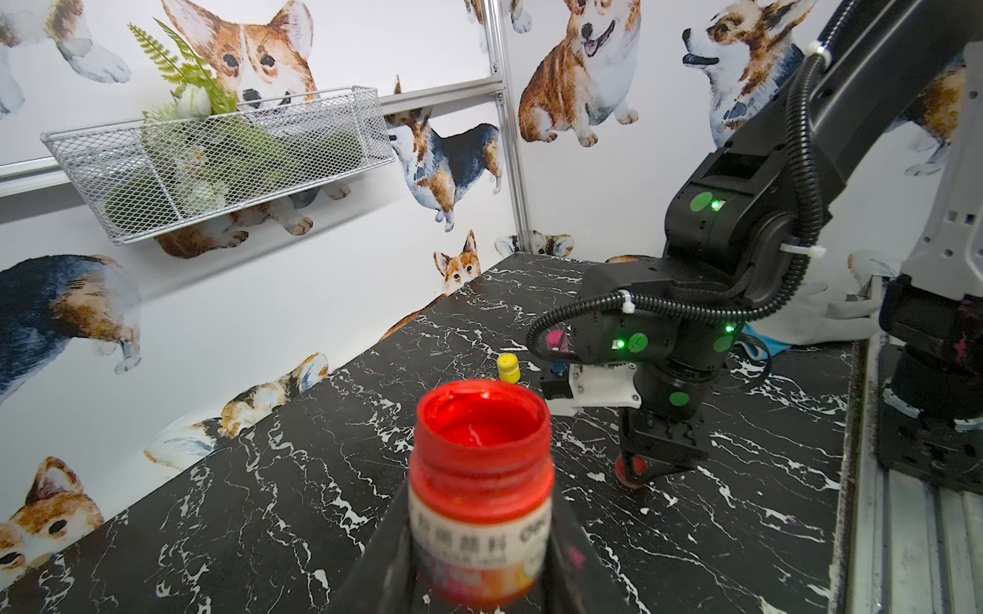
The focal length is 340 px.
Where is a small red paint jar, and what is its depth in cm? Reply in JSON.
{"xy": [479, 459], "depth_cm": 6.5}
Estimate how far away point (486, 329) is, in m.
0.69
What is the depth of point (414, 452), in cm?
7.6
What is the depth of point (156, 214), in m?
0.40
